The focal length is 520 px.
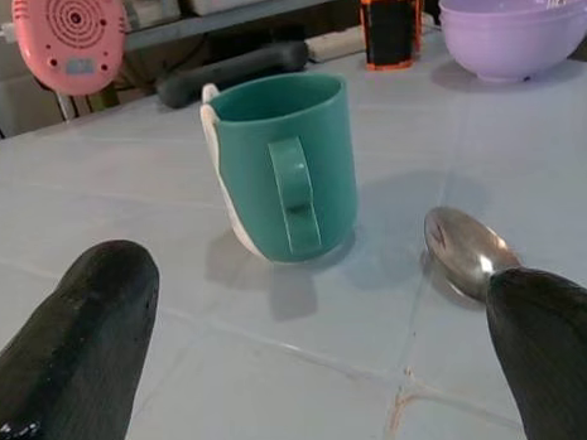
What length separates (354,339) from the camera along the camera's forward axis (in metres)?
0.239

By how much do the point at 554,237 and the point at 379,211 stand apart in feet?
0.344

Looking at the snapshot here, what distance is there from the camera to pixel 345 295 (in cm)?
26.7

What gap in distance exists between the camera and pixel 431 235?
27.0 cm

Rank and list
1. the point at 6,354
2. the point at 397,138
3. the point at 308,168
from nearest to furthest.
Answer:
the point at 6,354
the point at 308,168
the point at 397,138

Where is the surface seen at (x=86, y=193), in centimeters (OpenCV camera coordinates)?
(-18.6, -2.4, 45.5)

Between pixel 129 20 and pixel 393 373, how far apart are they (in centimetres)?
63.1

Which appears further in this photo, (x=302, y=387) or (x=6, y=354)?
(x=302, y=387)

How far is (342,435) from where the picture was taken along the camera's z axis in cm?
19.5

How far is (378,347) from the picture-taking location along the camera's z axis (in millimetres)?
231

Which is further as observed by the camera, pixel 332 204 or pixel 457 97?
pixel 457 97

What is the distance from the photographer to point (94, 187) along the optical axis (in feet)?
1.521

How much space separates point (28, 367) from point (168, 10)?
2.352ft

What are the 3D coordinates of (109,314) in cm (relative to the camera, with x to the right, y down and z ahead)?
(-2.7, 1.4, 7.5)

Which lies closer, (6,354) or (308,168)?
(6,354)

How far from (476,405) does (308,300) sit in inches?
3.99

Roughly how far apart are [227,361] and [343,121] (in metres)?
0.133

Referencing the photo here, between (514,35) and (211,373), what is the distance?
0.403 m

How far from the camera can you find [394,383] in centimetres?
21.2

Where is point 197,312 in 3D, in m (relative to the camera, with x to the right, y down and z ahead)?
(-0.053, 0.051, 0.277)

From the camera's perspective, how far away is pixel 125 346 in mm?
81

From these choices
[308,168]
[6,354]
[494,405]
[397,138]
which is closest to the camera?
[6,354]

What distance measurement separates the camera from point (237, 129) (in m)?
0.246
